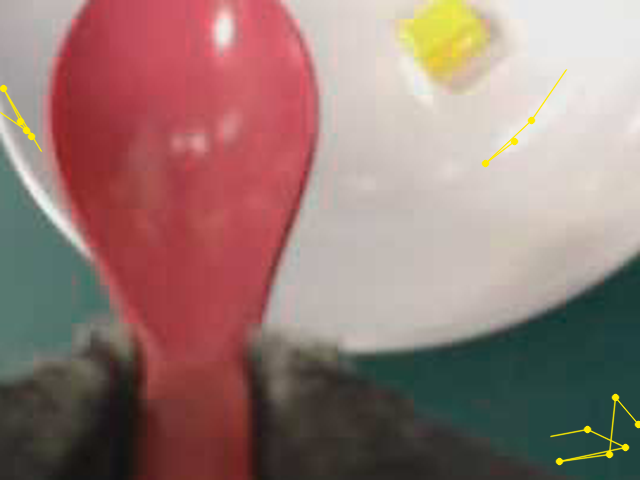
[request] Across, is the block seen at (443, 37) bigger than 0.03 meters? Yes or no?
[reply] No
